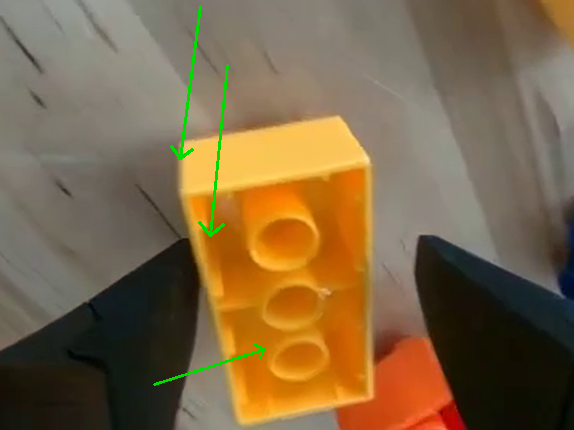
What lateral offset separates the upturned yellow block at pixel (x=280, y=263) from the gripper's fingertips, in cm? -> Left: 0.7 cm
